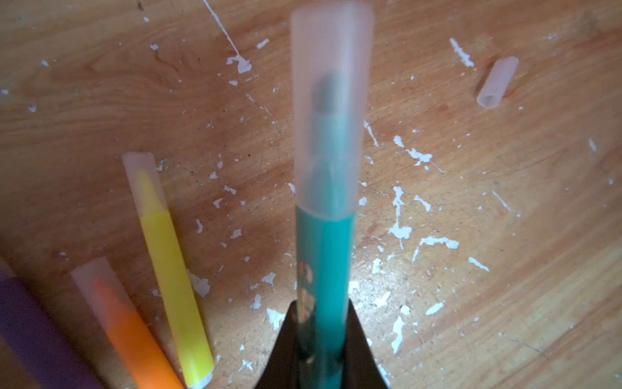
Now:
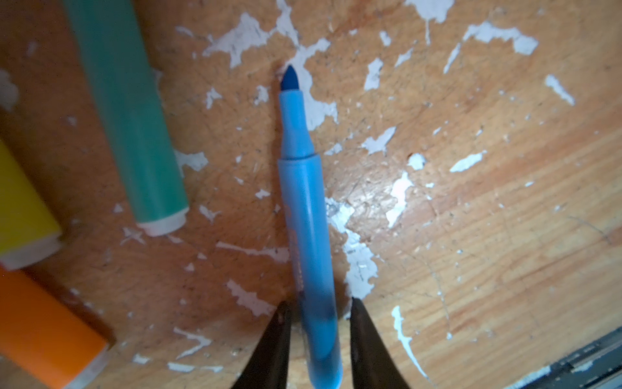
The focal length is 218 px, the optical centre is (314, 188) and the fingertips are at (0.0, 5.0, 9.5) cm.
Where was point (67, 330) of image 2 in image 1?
out of view
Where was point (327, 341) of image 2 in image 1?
out of view
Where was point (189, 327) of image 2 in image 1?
out of view
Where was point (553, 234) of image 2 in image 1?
[504, 353]
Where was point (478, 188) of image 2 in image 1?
[445, 323]
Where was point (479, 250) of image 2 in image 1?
[456, 367]
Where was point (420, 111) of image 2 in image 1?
[403, 282]
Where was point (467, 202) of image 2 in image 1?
[440, 333]
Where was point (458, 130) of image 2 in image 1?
[426, 290]
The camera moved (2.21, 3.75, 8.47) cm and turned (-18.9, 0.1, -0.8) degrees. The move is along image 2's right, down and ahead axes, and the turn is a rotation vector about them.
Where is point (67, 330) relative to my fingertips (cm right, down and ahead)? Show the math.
In image 1: out of view, so can't triangulate
Estimated depth ≈ 7.8 cm
Right of the camera ≈ -8.9 cm
Down from the camera ≈ 4.7 cm
From the fingertips = (right, down, depth) − fingertips = (-8.9, 4.7, 7.8) − (0.0, 5.0, 9.5) = (-8.9, -0.3, -1.7) cm
Between the fingers? no
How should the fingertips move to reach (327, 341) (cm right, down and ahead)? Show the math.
In image 1: out of view, so can't triangulate
Estimated depth ≈ 8.7 cm
Right of the camera ≈ 0.5 cm
Down from the camera ≈ 5.8 cm
From the fingertips = (right, down, depth) − fingertips = (0.5, 5.8, 8.7) − (0.0, 5.0, 9.5) = (0.5, 0.8, -0.8) cm
Between the fingers? yes
